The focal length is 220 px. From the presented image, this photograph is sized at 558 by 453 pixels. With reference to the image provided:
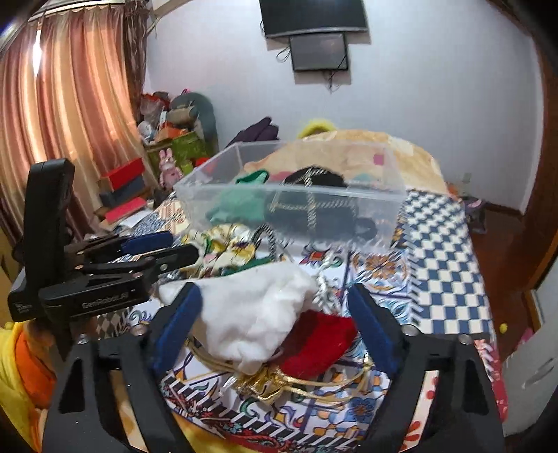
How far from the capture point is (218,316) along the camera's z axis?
0.348 feet

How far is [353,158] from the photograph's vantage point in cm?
30.0

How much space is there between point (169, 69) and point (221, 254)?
225.2 centimetres

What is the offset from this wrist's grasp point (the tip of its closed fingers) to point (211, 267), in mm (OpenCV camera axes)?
(-55, -5, 53)

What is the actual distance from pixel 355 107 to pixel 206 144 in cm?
126.0

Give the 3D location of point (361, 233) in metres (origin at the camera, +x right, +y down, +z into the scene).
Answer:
(0.086, 0.002, 0.199)

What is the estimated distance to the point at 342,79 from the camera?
47.02 inches

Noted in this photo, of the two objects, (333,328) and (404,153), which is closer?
(333,328)

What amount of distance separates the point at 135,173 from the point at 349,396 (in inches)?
52.24

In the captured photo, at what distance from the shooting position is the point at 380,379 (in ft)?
0.371

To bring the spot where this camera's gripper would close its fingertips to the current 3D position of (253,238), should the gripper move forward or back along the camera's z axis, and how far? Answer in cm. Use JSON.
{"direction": "forward", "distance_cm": 8.6}

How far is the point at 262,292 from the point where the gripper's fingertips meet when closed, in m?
0.010

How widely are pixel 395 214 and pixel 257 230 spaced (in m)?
0.140

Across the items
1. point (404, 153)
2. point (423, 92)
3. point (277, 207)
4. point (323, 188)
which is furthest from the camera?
point (423, 92)

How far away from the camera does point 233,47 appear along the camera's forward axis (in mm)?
1247

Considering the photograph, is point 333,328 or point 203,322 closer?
point 203,322

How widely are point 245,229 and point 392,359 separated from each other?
0.197m

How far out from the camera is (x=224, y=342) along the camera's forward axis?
10.5 cm

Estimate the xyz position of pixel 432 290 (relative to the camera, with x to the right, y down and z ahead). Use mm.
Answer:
(154, 57, 160)

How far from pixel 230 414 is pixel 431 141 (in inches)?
71.83

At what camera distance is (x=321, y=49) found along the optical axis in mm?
1045

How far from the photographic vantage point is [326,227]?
0.210m

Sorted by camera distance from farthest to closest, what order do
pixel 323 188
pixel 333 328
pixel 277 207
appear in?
pixel 277 207 > pixel 323 188 > pixel 333 328

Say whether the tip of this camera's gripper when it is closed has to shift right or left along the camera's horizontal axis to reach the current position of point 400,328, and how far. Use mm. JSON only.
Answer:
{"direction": "right", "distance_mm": 49}

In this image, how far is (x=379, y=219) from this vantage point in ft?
0.590

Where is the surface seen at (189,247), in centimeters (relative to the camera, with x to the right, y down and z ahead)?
(-7.0, 1.4, 17.3)

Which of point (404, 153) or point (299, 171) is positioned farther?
point (404, 153)
